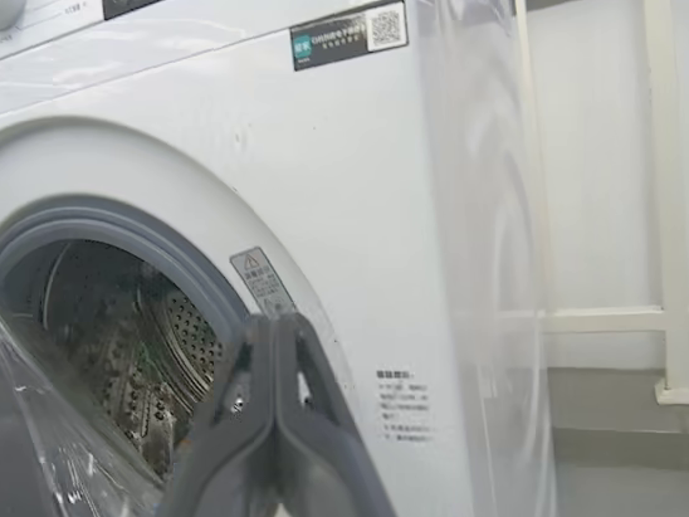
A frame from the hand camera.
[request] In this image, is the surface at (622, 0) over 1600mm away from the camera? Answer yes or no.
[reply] no
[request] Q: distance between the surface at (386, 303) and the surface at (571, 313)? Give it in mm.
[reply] Best guess: 866mm.
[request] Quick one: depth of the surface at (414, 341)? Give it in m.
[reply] Close to 0.357m.
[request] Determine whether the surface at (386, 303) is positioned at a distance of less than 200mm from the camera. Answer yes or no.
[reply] no
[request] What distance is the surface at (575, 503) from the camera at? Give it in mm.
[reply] About 1013mm from the camera.
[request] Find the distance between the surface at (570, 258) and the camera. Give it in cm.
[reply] It's 116.0cm away.
